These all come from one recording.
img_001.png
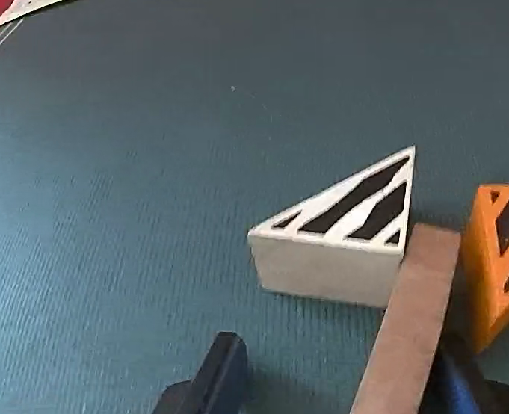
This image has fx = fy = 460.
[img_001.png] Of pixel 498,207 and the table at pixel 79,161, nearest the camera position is pixel 498,207.
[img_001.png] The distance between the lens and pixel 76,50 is 29 centimeters.
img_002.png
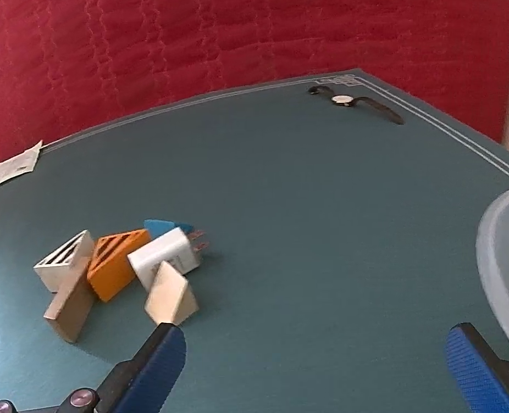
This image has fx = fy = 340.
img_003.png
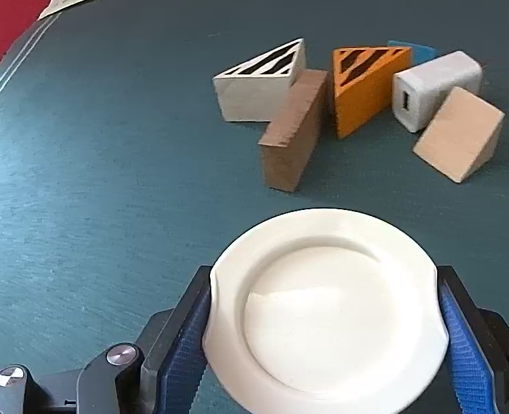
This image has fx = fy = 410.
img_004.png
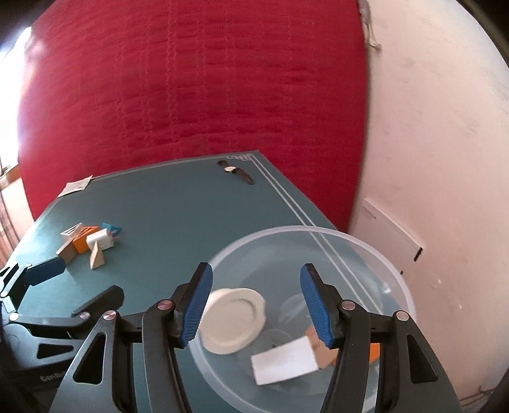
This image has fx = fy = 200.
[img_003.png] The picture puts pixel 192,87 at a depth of 26 centimeters.
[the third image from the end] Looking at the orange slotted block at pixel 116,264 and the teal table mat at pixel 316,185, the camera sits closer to the orange slotted block.
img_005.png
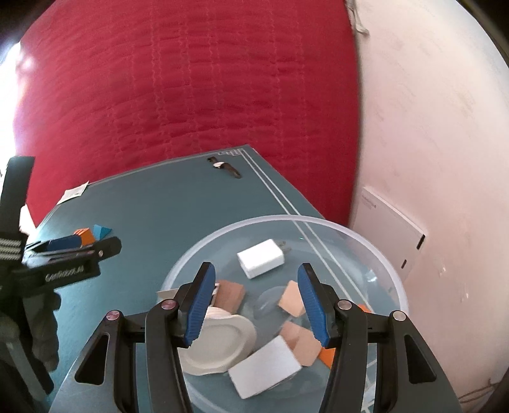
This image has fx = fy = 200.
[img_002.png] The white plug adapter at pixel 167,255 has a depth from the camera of 23 centimeters.
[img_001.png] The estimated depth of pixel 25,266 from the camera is 17 centimeters.
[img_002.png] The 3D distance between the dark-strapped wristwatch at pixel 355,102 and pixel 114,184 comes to 34 centimeters.
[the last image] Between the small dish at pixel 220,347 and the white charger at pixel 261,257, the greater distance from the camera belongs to the white charger.
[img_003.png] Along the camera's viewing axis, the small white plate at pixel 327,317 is 11 centimeters out.
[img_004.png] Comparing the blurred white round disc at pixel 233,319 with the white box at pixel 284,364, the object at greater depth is the blurred white round disc.
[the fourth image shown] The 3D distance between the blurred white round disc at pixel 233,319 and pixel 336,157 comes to 79 centimeters.
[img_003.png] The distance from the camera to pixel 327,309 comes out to 11 centimeters.
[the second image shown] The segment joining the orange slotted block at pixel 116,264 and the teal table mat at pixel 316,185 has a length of 19 centimeters.
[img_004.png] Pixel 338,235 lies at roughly 24 centimeters from the camera.
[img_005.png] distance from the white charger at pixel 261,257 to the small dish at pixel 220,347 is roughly 10 centimeters
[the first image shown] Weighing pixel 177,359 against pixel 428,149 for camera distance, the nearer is pixel 177,359.
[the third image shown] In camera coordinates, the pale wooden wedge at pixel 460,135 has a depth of 17 centimeters.
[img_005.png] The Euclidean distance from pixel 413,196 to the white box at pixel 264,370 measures 75 centimeters.
